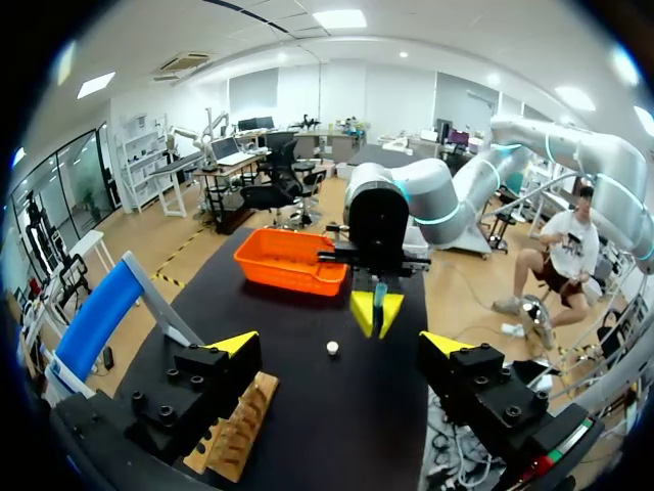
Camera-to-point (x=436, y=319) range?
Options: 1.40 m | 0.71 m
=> 1.40 m
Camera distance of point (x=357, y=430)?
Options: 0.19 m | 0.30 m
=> 0.30 m
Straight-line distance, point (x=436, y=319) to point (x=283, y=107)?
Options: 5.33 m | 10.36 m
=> 5.33 m
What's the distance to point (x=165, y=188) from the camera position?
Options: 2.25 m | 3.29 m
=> 3.29 m
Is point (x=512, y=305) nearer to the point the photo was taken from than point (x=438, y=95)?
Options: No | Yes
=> Yes
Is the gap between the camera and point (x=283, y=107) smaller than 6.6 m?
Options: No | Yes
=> Yes
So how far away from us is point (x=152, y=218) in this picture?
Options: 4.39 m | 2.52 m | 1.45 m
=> 2.52 m
